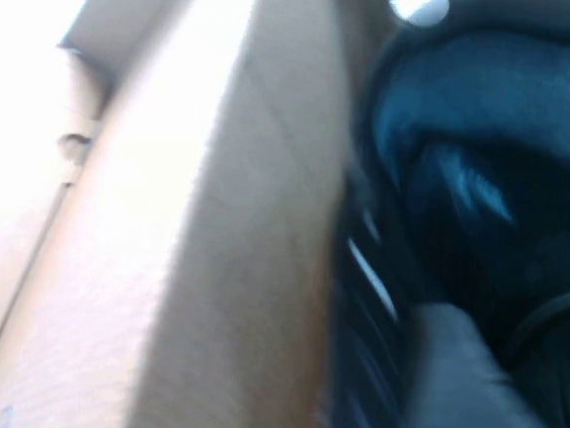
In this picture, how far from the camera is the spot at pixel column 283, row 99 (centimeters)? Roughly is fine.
Depth: 21 centimeters.
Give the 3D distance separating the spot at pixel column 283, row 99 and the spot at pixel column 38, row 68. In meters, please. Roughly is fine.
Approximately 0.23 meters.
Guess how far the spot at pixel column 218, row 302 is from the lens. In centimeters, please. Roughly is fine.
The spot at pixel column 218, row 302 sits about 15 centimeters away.
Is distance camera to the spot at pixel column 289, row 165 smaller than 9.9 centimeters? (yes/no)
no
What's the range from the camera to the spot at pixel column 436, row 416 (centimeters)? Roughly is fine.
Close to 6 centimeters.
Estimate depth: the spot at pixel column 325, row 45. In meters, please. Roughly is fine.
0.25 meters.
